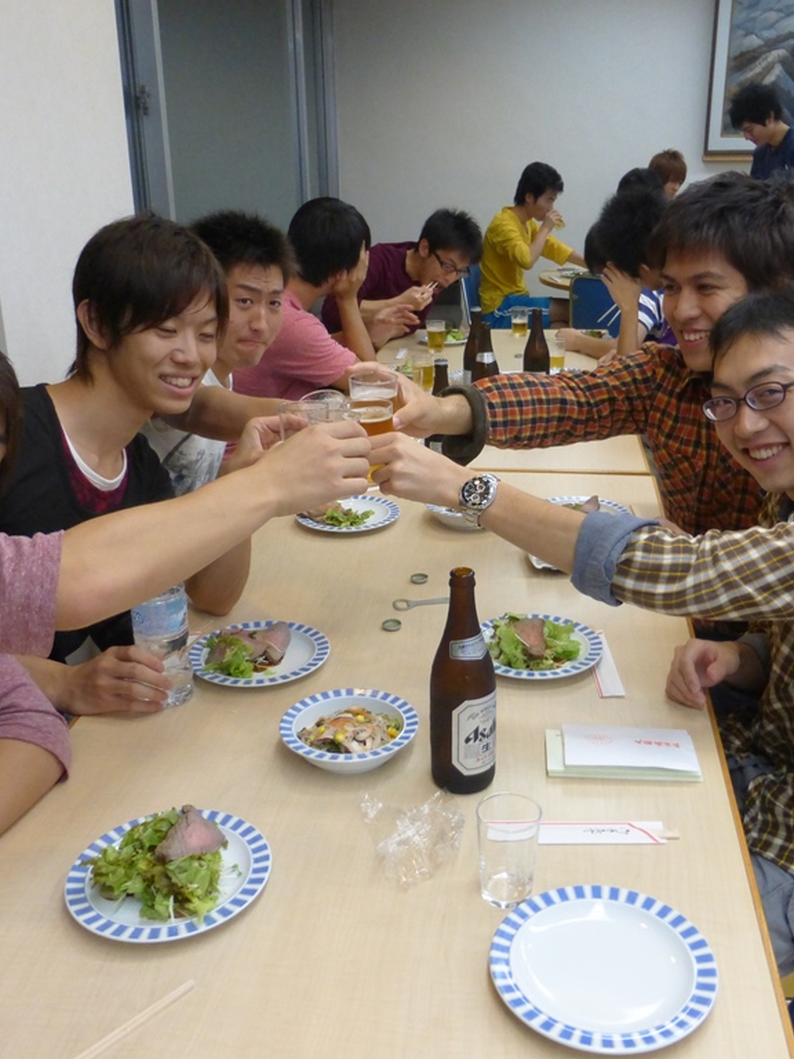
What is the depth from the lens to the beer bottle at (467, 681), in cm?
122.1
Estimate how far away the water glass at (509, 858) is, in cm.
105.6
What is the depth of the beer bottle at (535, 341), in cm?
294.6
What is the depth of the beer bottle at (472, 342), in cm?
298.1
